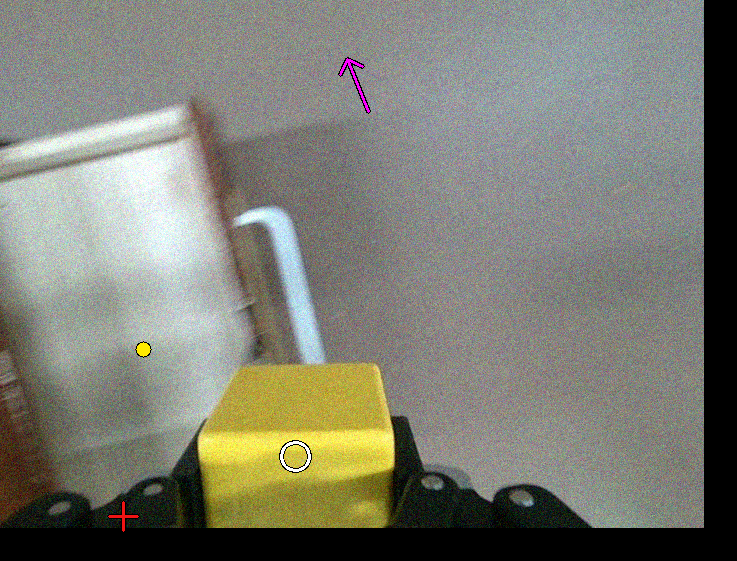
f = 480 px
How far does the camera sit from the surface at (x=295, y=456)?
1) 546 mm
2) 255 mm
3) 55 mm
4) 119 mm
4) 119 mm
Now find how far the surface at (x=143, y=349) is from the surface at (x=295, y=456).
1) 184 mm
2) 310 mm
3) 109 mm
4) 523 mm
2) 310 mm
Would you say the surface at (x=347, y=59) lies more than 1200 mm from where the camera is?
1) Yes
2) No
2) No
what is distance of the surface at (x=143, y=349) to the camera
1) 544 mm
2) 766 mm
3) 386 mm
3) 386 mm
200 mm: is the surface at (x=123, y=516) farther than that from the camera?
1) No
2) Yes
1) No
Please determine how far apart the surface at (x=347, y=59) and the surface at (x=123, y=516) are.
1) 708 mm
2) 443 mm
2) 443 mm
